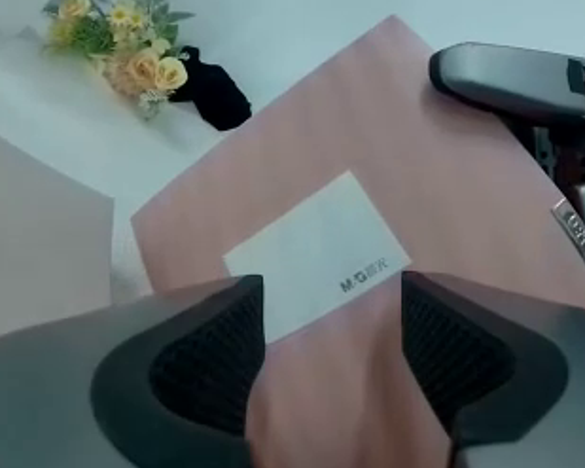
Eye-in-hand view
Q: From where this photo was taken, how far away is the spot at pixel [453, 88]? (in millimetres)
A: about 102 mm
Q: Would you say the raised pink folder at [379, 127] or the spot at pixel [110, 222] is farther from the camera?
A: the spot at pixel [110, 222]
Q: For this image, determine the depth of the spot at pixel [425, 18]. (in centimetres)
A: about 47.9 cm
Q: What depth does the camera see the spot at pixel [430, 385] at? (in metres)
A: about 0.093 m
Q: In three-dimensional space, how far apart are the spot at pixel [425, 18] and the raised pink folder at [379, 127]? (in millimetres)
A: about 613 mm
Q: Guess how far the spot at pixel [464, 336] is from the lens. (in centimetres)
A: about 6.9 cm
